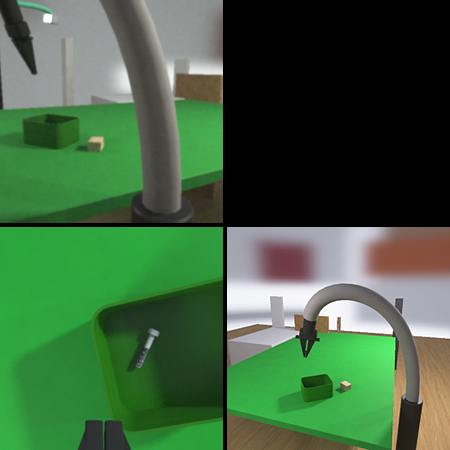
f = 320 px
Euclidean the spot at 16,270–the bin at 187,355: 8 in
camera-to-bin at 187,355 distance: 13 in
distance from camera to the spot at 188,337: 13 in
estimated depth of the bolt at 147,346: 13 in
